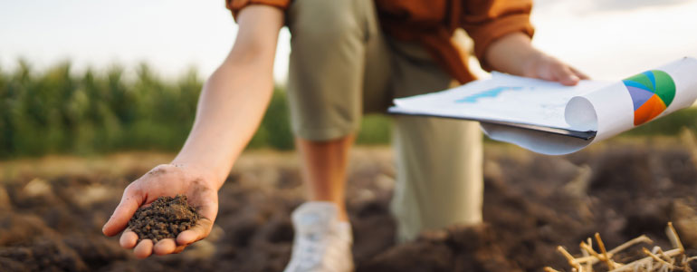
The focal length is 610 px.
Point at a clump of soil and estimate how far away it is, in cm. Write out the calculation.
Position in the image: (163, 218)
Edge pixels: (130, 228), (195, 209)
Size in pixels = √((195 − 130)² + (228 − 209)²) = 68 px
Actual size ≈ 7.0 cm
Depth = focal length × actual size ÷ size in pixels = 610 × 7.0 ÷ 68 = 62.8 cm
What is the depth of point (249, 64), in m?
0.821
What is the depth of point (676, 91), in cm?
74.3
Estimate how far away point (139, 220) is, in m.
0.640
